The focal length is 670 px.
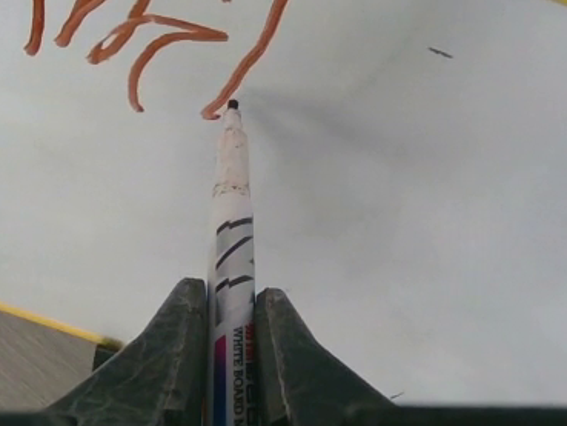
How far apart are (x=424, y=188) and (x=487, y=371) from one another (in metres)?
0.127

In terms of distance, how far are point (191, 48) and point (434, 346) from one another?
0.174m

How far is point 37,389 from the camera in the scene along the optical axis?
0.380 metres

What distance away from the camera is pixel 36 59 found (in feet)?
0.632

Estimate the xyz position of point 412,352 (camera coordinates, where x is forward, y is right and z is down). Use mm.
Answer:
(295, 56, 61)

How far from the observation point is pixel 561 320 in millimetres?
246

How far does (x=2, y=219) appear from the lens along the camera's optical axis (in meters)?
0.282

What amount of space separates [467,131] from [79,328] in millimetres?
263

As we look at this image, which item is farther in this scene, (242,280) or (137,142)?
(137,142)

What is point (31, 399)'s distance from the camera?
38.1 centimetres

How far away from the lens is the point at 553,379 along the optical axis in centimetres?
28.5

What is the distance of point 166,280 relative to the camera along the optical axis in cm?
29.8

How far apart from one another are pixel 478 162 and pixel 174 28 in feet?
0.298

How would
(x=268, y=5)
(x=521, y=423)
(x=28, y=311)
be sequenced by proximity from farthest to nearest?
1. (x=28, y=311)
2. (x=268, y=5)
3. (x=521, y=423)

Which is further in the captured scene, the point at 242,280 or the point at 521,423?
the point at 242,280

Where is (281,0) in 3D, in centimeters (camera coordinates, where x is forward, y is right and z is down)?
(15.8, -0.1, -5.0)

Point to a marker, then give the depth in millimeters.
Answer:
[229,194], 152 millimeters

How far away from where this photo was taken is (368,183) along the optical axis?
0.680ft
